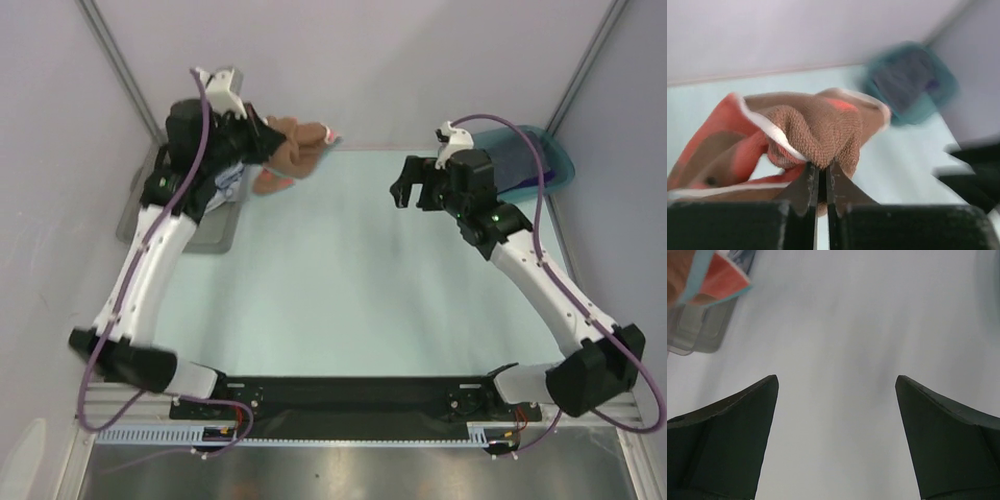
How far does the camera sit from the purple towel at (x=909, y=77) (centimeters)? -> approx. 80.5 cm
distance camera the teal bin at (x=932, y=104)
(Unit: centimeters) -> approx. 80.1 cm
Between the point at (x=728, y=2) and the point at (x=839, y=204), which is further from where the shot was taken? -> the point at (x=728, y=2)
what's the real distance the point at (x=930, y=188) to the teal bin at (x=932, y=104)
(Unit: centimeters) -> approx. 28.3 cm
